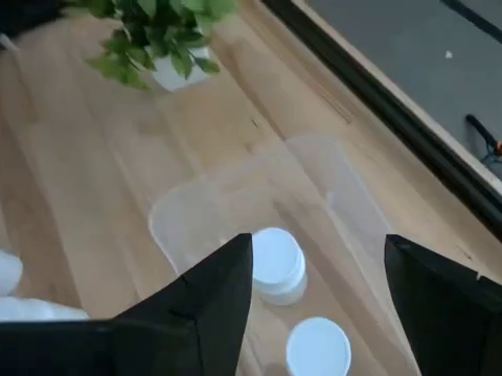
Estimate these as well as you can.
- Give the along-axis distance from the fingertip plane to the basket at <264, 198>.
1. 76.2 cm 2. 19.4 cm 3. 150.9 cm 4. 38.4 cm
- 2
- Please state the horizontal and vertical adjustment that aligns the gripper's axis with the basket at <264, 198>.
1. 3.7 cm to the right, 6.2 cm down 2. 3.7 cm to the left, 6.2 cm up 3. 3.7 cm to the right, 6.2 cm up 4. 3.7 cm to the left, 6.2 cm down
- 4
